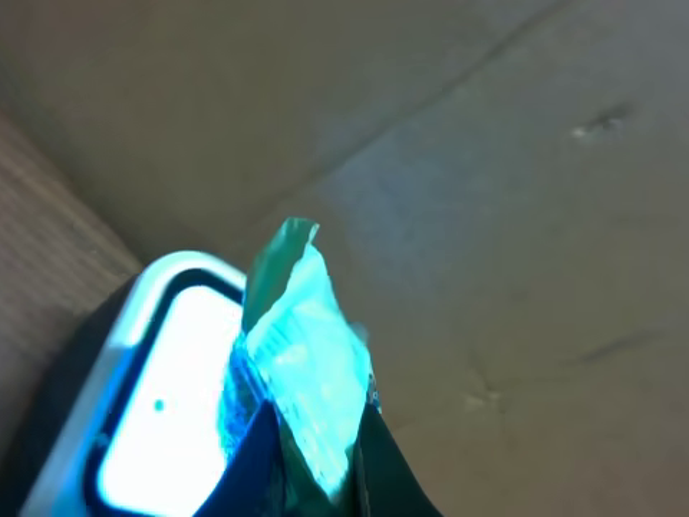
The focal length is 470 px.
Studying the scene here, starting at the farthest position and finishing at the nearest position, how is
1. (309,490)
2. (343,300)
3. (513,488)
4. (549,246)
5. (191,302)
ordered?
(513,488) > (343,300) > (549,246) > (191,302) > (309,490)

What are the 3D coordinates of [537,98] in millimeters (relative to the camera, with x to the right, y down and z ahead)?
(75, -62, 181)

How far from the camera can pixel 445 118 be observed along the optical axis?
0.19 metres

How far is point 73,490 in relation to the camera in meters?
0.12

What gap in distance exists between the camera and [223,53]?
208 millimetres

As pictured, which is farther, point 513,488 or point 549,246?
point 513,488

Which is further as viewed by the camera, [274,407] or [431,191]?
[431,191]

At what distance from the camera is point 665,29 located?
0.528 feet

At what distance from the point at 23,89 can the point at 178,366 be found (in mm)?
195

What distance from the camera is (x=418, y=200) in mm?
211

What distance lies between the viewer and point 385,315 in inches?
9.50

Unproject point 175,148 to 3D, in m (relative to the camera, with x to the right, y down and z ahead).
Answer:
(-0.086, -0.056, 0.234)

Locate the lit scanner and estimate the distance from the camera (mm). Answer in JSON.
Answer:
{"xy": [160, 402], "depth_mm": 144}

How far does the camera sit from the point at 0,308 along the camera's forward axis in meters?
0.19

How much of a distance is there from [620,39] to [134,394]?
0.20 metres

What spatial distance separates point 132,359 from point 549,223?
16.9 cm

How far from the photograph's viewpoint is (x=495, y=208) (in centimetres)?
20.3

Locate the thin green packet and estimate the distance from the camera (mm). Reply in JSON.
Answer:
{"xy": [297, 345], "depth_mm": 89}

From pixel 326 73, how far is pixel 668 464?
0.820ft
